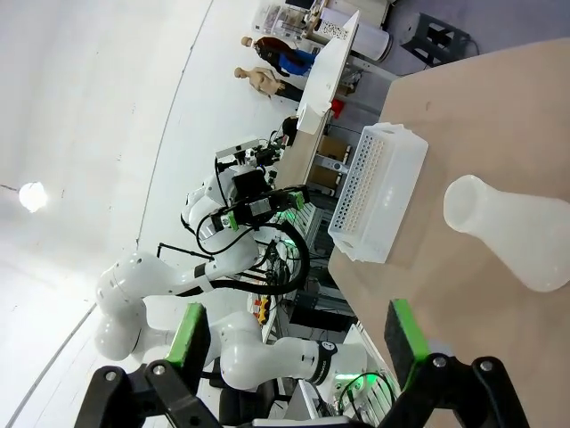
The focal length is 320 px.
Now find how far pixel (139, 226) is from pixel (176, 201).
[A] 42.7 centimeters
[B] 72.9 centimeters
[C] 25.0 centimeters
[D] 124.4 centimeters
[B] 72.9 centimeters
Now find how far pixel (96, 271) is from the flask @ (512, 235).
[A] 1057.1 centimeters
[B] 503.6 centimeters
[B] 503.6 centimeters
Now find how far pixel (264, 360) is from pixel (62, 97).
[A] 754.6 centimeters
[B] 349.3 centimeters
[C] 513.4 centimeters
[C] 513.4 centimeters
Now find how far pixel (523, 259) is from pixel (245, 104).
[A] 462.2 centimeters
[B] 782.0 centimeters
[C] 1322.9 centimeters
[A] 462.2 centimeters
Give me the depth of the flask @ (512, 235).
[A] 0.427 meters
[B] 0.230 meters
[B] 0.230 meters
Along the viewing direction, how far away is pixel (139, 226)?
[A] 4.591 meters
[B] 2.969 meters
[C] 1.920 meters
[A] 4.591 meters
